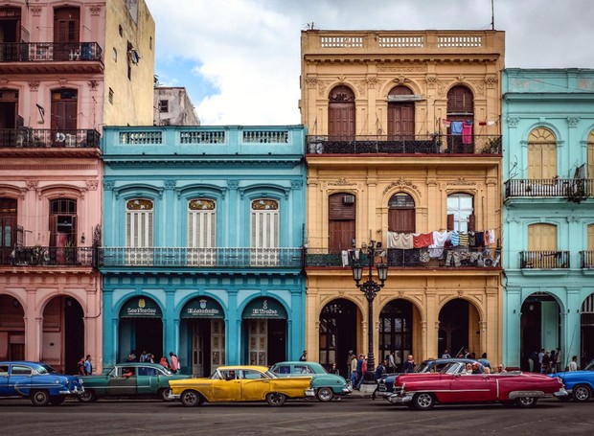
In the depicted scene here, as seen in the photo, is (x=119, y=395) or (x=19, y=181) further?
(x=19, y=181)

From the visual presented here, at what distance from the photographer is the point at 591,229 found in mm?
32750

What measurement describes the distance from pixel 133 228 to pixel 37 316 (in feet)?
16.5

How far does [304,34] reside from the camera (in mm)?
33156

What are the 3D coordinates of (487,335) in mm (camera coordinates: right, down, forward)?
(7406, 4589, 32312)

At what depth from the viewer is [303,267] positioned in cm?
3238

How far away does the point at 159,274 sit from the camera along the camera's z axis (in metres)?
32.7

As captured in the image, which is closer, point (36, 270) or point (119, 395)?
point (119, 395)

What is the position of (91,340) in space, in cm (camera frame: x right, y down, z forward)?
(-801, 478, 3234)

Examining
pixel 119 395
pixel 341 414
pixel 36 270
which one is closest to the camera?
pixel 341 414

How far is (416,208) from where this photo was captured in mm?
32844

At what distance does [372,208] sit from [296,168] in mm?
3401

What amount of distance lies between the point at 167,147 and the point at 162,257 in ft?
14.5

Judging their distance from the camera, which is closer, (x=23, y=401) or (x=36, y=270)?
(x=23, y=401)

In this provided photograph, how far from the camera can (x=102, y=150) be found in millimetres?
33125

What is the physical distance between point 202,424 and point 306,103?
1673 centimetres

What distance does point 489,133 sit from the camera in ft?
108

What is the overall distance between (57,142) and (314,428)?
1871cm

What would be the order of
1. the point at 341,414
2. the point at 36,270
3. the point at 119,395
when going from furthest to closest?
1. the point at 36,270
2. the point at 119,395
3. the point at 341,414

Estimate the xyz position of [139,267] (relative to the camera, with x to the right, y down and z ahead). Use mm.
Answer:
(-6179, 1953, 32531)

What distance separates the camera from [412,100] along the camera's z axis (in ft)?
109

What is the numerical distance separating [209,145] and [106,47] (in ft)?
19.1

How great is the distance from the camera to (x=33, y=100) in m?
33.2
